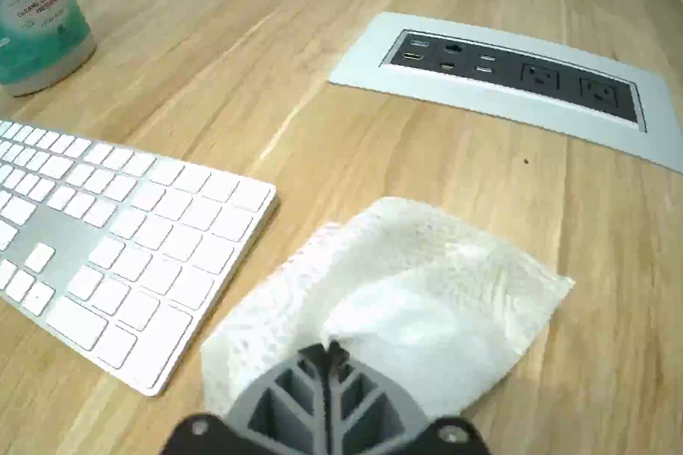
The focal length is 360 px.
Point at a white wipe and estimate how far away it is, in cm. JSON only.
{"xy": [430, 299], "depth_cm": 13.3}
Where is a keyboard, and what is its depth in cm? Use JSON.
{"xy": [112, 245], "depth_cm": 17.9}
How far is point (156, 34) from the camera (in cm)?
32.8
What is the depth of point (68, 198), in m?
0.201
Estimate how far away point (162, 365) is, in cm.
14.4
